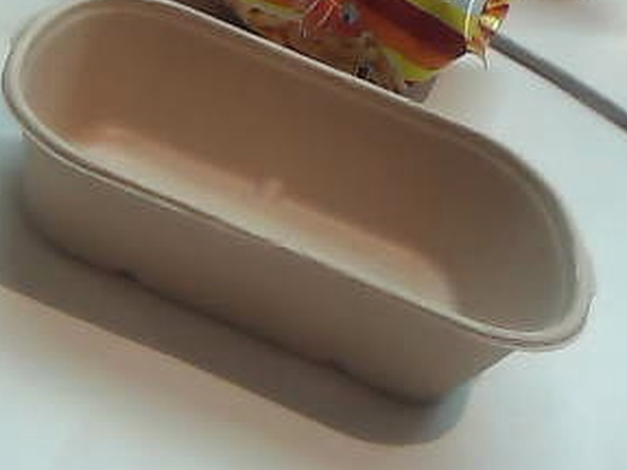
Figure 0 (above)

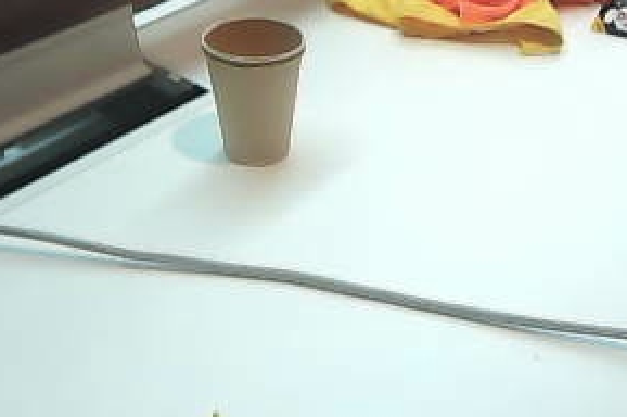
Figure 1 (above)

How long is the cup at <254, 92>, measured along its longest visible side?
Roughly 0.115 metres.

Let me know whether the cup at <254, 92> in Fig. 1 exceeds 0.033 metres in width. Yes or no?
Yes

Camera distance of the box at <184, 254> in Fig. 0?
Close to 0.287 metres.

